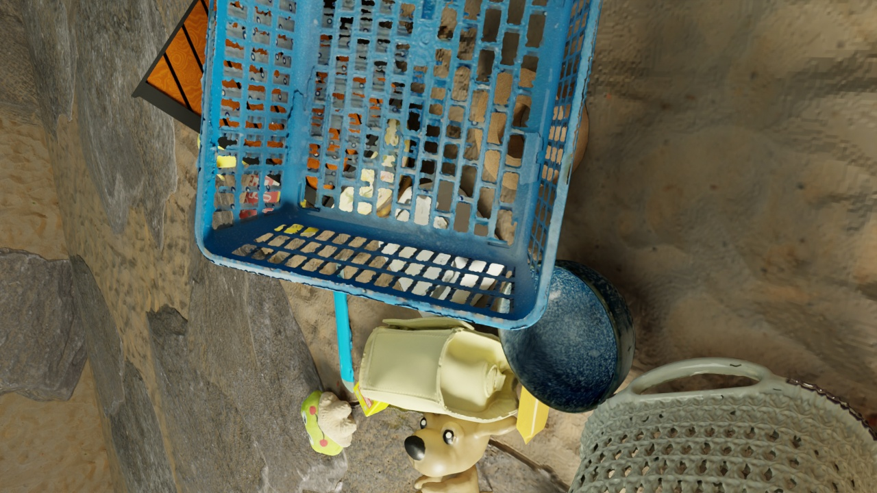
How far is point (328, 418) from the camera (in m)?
0.831
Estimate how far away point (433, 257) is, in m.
0.526
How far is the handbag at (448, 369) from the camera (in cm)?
57.8
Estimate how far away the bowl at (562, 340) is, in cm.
47.6
